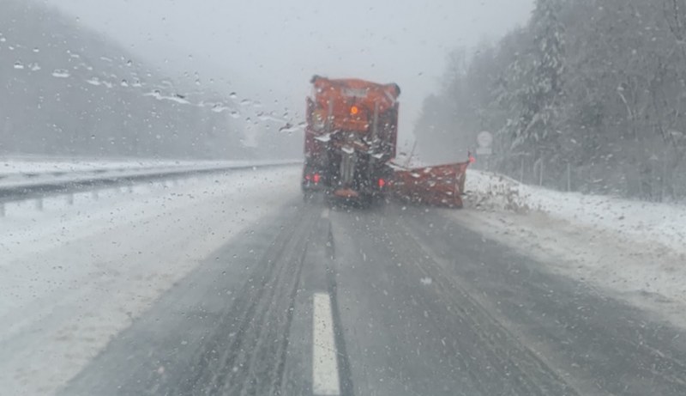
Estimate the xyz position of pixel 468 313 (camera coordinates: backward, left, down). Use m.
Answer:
(-6.54, -1.25, 1.14)

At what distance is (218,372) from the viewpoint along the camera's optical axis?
4.59 metres

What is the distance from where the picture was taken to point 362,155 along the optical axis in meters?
18.3

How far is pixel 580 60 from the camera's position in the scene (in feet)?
75.4

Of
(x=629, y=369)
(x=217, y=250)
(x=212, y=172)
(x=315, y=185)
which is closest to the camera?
(x=629, y=369)

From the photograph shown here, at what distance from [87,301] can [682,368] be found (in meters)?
5.34

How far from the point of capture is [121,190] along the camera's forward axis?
17.1 m

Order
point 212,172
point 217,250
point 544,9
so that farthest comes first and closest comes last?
point 544,9
point 212,172
point 217,250

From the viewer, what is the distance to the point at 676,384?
4.69 metres

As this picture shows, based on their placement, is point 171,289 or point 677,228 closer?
point 171,289

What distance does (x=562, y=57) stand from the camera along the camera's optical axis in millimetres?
27531

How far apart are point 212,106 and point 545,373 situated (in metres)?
12.2

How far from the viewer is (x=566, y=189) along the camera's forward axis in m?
28.7

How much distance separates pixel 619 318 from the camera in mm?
6645

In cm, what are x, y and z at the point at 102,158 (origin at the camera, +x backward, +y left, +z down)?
(-3406, 1244, -204)

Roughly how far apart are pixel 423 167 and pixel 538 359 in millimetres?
15005

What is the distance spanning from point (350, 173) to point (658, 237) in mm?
8453

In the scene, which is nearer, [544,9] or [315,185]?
[315,185]

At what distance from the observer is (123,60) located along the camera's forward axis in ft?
51.4

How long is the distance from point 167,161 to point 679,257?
1038 inches

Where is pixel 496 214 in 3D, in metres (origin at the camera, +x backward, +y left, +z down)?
(-17.94, -4.17, 0.44)

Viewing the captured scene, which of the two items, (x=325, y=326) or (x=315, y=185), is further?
(x=315, y=185)

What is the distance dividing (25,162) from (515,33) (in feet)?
91.6
